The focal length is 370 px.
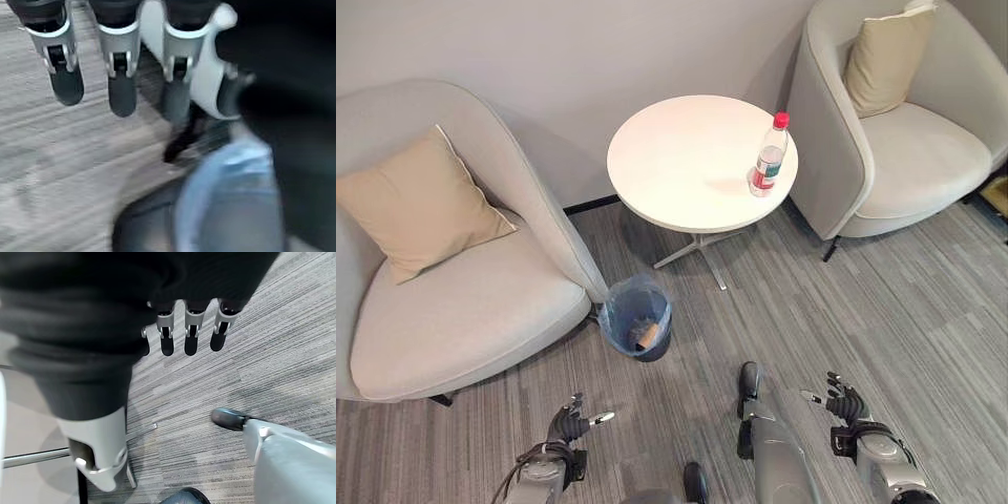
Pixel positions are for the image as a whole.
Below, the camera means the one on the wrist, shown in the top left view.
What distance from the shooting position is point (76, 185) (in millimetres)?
613

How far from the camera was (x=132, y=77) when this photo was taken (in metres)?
0.186

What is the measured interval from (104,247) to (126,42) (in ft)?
1.673

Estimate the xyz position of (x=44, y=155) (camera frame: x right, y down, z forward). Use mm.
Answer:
(-198, 48, 603)

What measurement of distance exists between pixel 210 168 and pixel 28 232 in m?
0.318

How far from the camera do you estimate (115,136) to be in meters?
0.671

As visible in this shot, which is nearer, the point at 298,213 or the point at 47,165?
the point at 298,213

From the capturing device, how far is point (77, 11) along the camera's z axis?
0.710m

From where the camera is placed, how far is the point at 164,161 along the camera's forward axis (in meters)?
0.701

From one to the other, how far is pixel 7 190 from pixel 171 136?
0.306m

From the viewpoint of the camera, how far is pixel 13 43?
25.06 inches

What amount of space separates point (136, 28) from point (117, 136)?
1.733 ft

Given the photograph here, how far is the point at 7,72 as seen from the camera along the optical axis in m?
0.618

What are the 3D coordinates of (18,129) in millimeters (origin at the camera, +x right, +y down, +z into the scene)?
(-233, 8, 597)

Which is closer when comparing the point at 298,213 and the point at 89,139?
the point at 298,213

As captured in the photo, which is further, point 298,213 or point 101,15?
point 101,15

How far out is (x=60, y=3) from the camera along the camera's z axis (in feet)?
0.400

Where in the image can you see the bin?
(200, 245)
